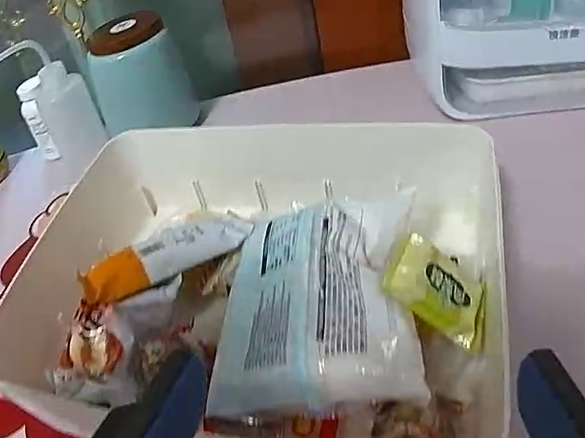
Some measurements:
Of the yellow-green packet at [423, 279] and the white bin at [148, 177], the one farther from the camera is the white bin.
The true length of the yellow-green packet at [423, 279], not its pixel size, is 63 mm.
